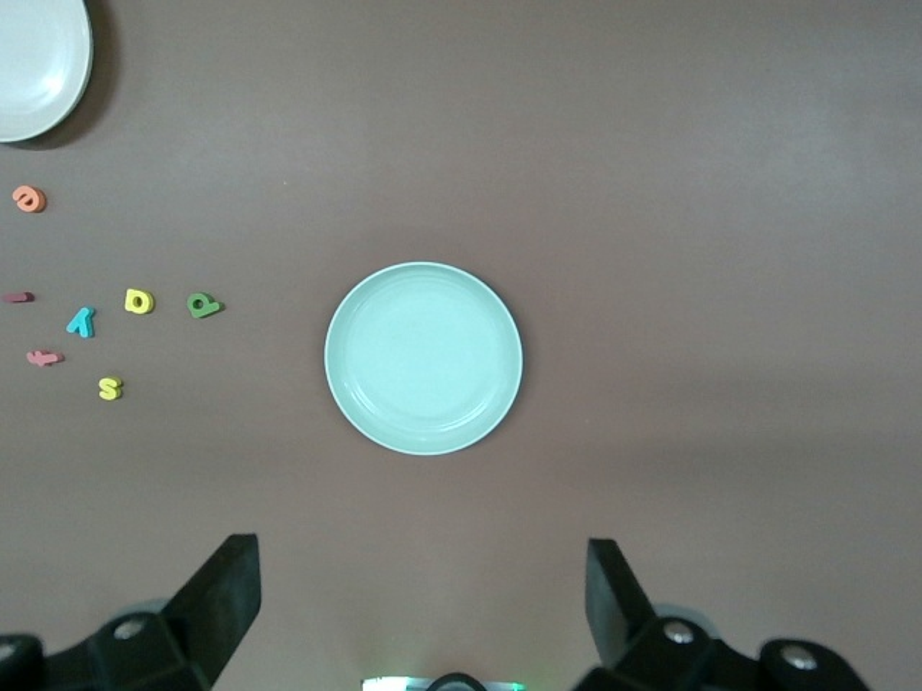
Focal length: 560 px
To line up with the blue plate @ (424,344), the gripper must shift left.
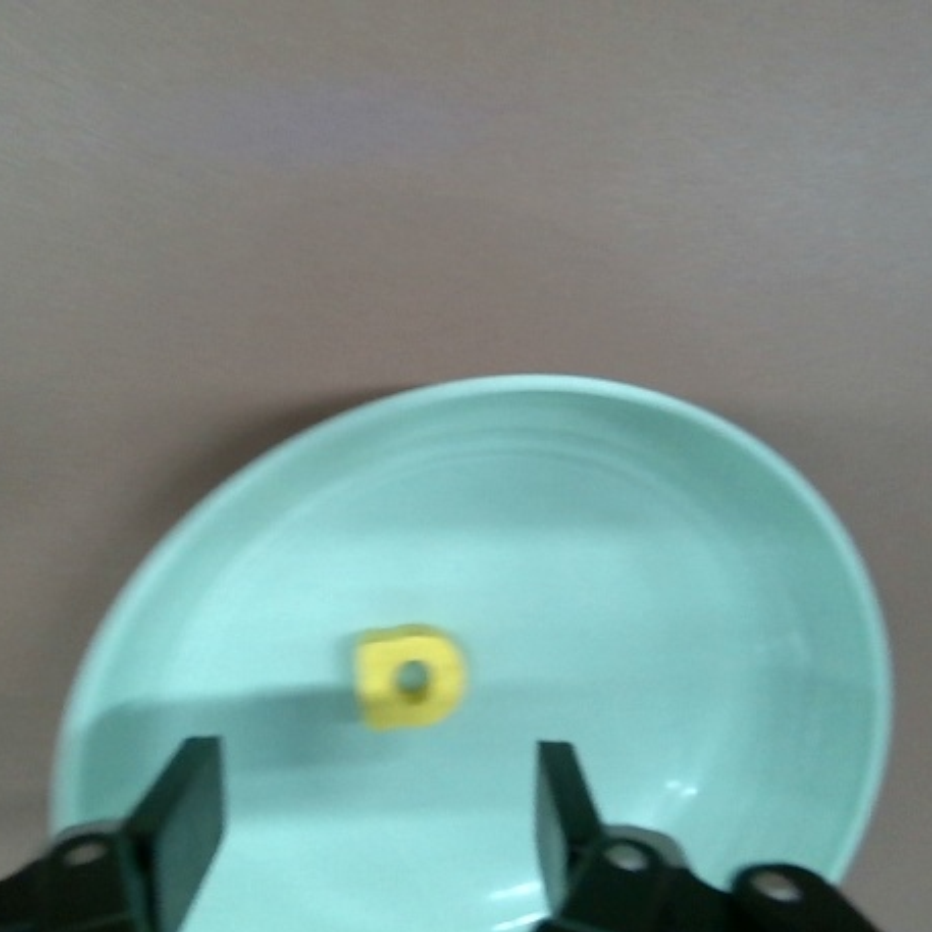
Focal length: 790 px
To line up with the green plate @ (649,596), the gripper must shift right.
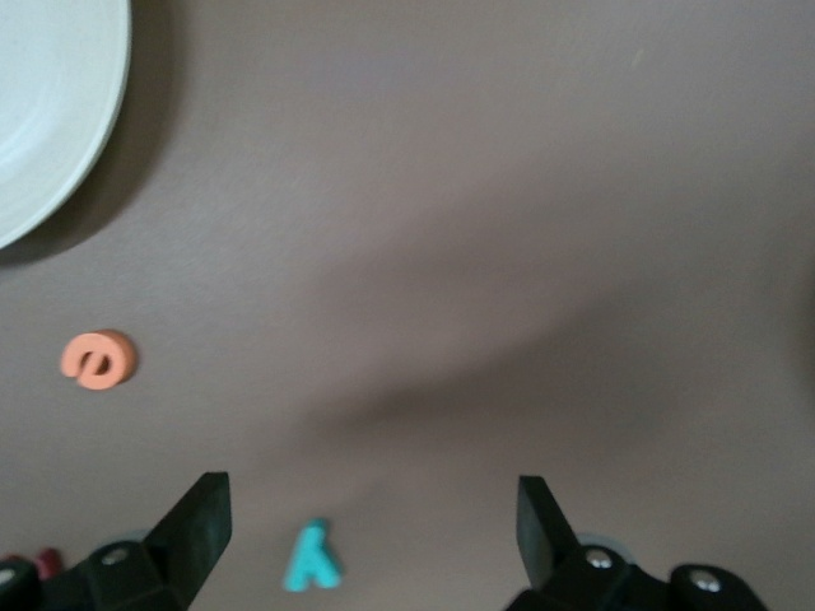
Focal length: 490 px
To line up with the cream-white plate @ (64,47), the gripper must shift left.
